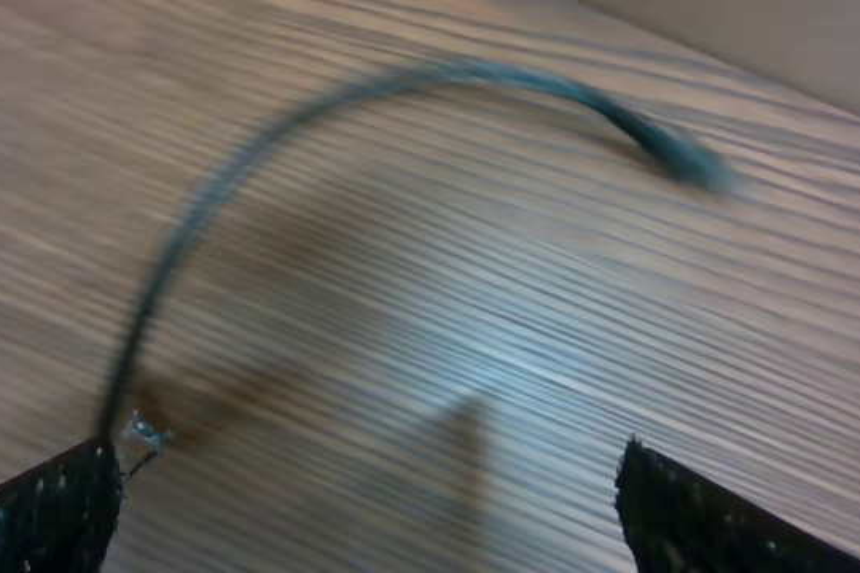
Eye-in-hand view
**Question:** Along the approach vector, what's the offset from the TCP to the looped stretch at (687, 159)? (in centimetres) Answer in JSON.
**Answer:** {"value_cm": 10.1}

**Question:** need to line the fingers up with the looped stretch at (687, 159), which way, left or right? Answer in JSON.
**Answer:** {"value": "right"}

